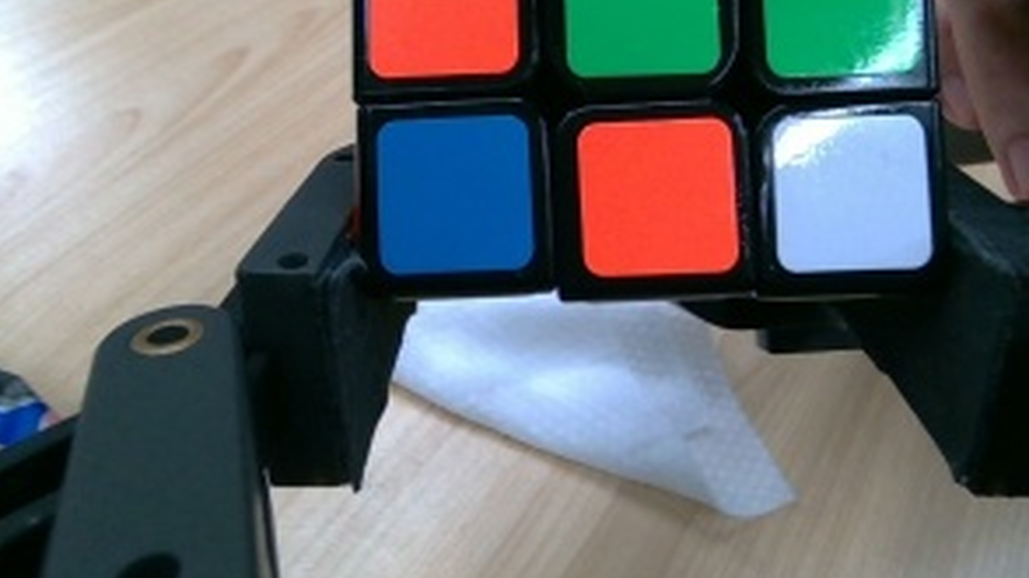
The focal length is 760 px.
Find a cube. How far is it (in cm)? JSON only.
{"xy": [645, 22], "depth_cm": 7.4}
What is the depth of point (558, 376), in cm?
22.0
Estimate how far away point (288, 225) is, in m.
0.080
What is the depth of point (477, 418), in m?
0.210
